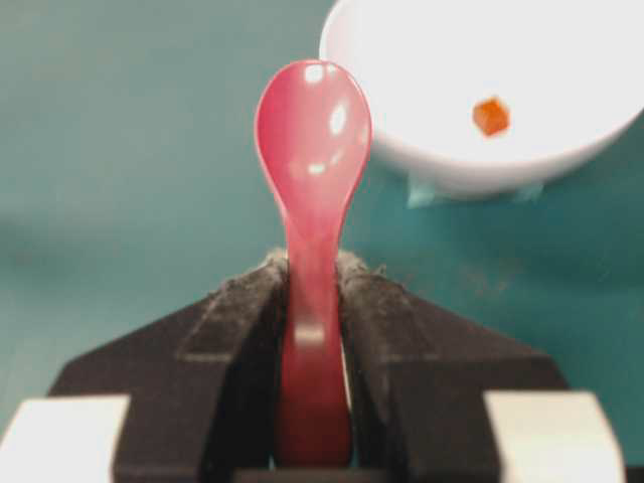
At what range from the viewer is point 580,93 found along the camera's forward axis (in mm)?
336

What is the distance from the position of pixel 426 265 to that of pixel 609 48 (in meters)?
0.141

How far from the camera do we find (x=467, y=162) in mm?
266

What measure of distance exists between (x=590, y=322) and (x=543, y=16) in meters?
0.170

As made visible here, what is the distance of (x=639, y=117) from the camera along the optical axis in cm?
36.3

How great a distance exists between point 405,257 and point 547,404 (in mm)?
245

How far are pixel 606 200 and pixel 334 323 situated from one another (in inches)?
9.03

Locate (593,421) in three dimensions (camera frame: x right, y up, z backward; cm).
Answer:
(3.1, -1.9, -7.4)

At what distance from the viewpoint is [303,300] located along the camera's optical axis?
157mm

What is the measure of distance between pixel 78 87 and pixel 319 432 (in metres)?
0.363

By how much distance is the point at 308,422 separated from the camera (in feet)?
0.477

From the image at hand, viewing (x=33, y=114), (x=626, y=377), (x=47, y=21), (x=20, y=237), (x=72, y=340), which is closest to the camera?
(x=626, y=377)

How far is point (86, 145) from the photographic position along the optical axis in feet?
1.304

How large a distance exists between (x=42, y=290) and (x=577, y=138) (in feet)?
0.906

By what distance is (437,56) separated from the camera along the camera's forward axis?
370mm

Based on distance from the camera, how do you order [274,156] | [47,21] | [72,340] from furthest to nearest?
[47,21] → [72,340] → [274,156]

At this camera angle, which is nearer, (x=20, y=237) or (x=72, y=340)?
(x=72, y=340)

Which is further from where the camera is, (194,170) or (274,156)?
(194,170)

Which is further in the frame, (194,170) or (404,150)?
(194,170)

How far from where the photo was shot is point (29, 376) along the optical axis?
302mm

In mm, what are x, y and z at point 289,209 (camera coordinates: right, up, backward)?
(-7, 10, -167)

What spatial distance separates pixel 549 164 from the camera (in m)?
0.269

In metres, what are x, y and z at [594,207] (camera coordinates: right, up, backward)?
(0.138, 0.021, -0.328)
